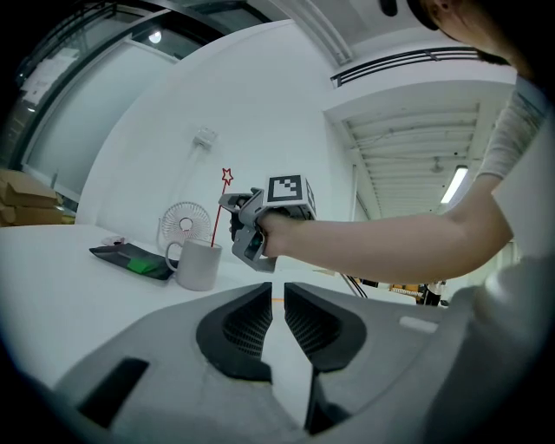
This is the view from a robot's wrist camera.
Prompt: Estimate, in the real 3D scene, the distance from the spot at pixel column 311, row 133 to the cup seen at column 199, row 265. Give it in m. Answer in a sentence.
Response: The estimated distance from the cup seen at column 199, row 265 to the spot at pixel column 311, row 133 is 1.313 m.

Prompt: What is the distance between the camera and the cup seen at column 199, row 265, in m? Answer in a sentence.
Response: The camera is separated from the cup seen at column 199, row 265 by 0.215 m.

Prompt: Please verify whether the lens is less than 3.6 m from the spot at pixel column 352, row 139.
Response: yes

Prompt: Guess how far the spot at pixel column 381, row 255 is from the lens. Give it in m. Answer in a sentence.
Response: From where the picture was taken, the spot at pixel column 381, row 255 is about 0.113 m away.

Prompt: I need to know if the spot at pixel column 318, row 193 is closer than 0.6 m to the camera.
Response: no

